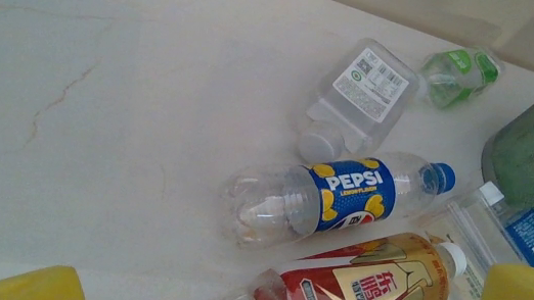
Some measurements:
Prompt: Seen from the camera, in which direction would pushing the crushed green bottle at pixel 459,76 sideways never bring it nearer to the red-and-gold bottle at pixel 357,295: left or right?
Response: right

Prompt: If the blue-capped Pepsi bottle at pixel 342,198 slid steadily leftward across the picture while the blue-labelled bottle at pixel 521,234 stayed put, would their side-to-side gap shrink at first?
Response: no

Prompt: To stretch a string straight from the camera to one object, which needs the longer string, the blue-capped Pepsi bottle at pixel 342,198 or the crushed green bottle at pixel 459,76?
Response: the crushed green bottle

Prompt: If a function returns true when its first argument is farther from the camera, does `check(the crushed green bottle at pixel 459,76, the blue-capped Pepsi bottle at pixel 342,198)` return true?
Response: yes

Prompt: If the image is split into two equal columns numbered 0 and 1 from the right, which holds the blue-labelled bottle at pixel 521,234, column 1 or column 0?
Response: column 0

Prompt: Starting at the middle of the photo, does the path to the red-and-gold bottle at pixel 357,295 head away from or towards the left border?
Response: away from

